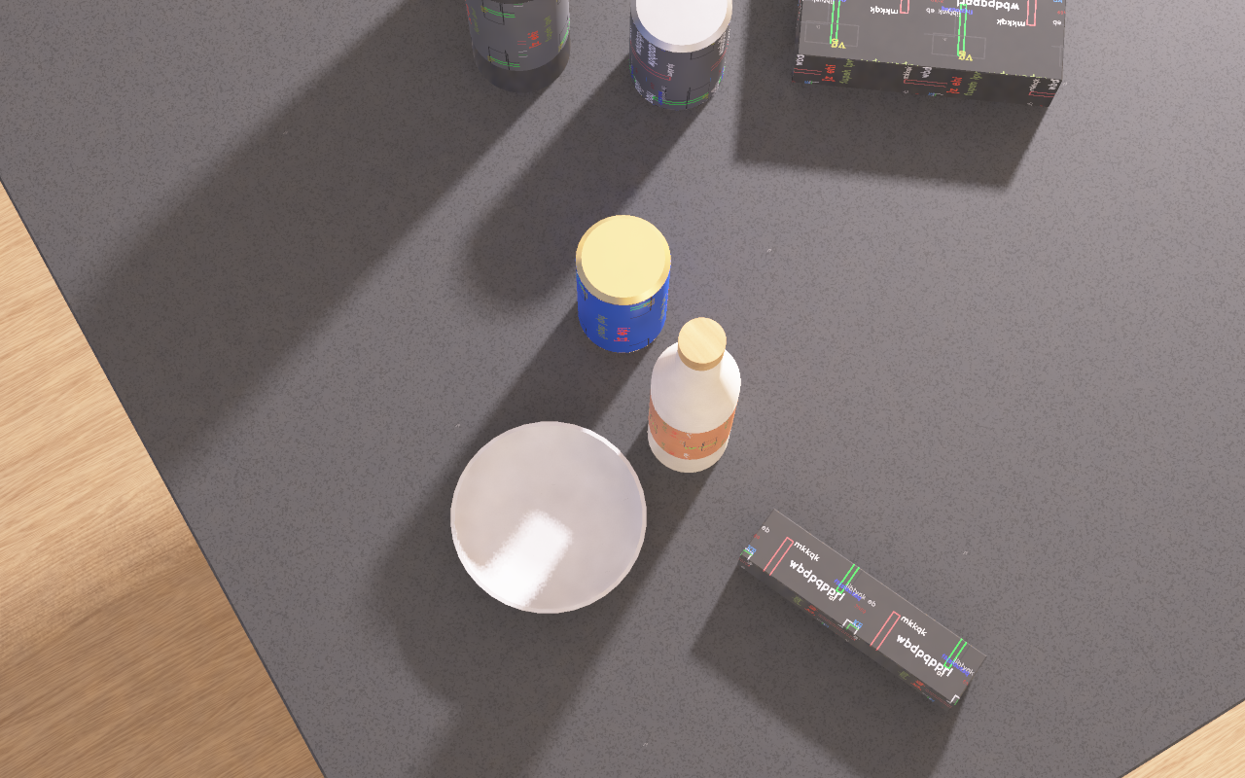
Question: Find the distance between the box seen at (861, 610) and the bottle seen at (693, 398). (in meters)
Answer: 0.21 meters

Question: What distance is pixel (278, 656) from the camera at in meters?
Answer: 1.42 meters

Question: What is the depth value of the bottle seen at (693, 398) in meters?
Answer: 1.30 meters

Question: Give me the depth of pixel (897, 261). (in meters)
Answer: 1.51 meters

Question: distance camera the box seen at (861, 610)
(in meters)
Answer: 1.40 meters

